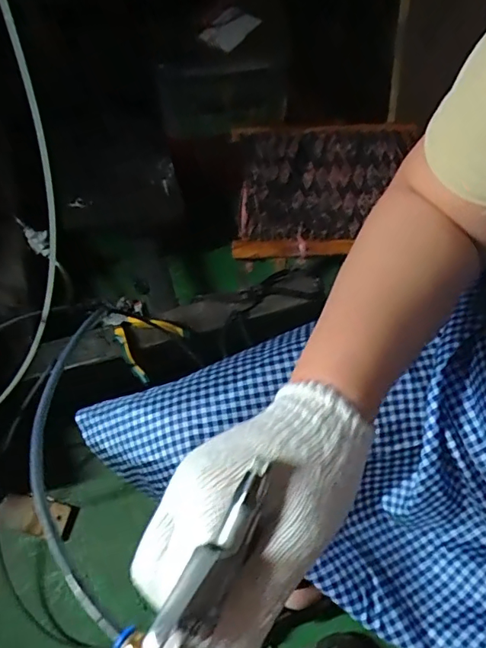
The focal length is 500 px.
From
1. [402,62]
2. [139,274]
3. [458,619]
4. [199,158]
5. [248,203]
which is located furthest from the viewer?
[139,274]

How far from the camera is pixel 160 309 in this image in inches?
42.15

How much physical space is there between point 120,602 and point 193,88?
34.05 inches

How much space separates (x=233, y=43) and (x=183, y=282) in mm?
467

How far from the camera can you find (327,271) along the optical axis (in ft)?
2.79

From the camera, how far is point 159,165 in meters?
1.01

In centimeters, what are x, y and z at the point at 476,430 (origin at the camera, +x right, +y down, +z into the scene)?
(21.1, 9.6, 45.0)

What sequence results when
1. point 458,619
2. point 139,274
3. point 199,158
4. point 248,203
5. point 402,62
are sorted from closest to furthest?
point 458,619
point 248,203
point 402,62
point 199,158
point 139,274

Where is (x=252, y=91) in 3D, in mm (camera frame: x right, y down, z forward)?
(19, -456, 974)

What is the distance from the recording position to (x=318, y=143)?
0.85 m

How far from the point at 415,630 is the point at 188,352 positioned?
50.5cm

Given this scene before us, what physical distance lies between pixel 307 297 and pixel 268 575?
2.240ft

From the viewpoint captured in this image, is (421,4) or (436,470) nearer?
(436,470)

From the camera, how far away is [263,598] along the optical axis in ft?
0.66

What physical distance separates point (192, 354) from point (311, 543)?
0.62 meters

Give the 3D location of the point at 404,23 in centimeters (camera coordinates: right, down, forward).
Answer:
(26.6, -49.7, 82.2)

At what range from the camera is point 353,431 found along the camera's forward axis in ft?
0.80

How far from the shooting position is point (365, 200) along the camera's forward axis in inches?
32.09

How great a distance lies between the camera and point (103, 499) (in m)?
0.89

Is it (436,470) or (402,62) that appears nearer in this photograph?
(436,470)

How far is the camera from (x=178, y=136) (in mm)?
965

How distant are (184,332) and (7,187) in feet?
1.26

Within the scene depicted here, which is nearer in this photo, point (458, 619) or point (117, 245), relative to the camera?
point (458, 619)
